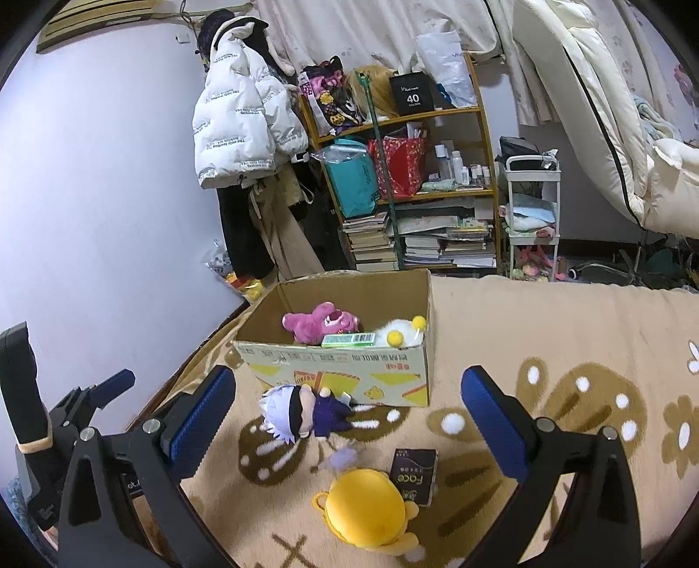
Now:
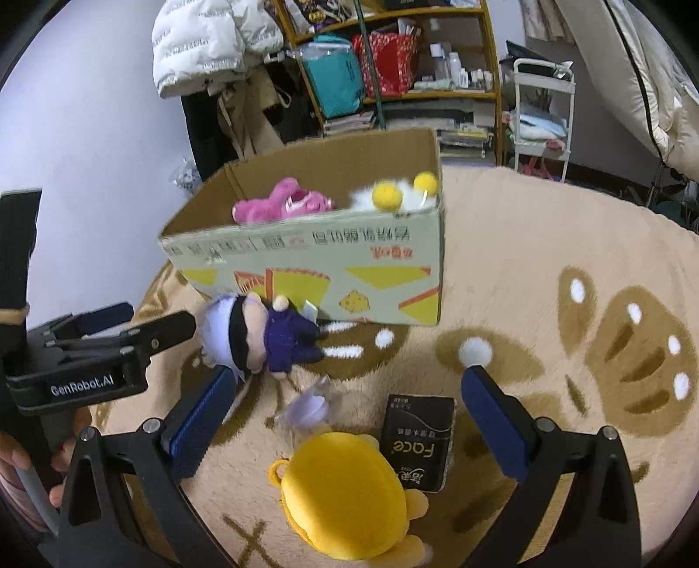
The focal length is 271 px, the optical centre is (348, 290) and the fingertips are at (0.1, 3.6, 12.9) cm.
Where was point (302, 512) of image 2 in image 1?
[338, 519]
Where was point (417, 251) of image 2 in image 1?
[412, 366]
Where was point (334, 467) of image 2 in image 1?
[361, 487]
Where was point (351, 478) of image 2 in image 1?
[370, 494]
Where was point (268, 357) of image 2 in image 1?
[314, 426]
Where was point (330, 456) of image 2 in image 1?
[358, 481]
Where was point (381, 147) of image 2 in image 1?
[393, 282]
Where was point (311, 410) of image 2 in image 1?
[345, 458]
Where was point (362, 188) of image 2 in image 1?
[380, 326]
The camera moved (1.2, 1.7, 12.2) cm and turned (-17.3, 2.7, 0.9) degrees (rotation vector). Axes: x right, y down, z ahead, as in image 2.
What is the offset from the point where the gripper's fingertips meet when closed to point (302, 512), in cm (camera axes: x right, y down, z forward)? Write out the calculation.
In image 1: (338, 519)
Lens distortion: too large to triangulate
Depth ≈ 11.4 cm
Right of the camera ≈ -2.6 cm
Down from the camera ≈ 12.7 cm
Offset = (right, down, depth) − fingertips = (-2.6, 12.7, 11.4) − (0.1, 3.6, 12.9) = (-2.7, 9.1, -1.5) cm
Between the fingers? no
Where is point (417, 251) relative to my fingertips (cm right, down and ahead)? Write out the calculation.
In image 1: (412, 366)
Lens distortion: too large to triangulate
Depth ≈ 15.1 cm
Right of the camera ≈ 4.0 cm
Down from the camera ≈ -2.2 cm
Offset = (right, down, depth) − fingertips = (4.0, -2.2, 15.1) − (0.1, 3.6, 12.9) = (3.9, -5.8, 2.2) cm
Between the fingers? no
